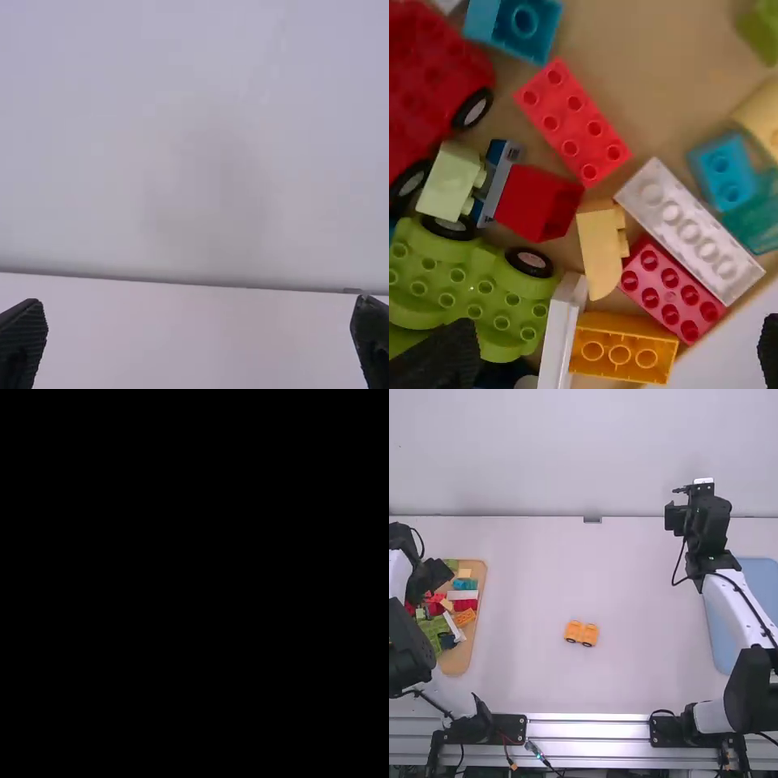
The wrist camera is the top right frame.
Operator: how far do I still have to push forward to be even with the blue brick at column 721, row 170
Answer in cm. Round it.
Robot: Approximately 10 centimeters.
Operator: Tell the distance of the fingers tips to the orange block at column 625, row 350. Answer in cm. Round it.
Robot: I'd put it at 12 centimeters.
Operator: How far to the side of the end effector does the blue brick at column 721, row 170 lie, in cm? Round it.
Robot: Close to 5 centimeters right.
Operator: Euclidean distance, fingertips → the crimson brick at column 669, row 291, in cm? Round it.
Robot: Roughly 11 centimeters.
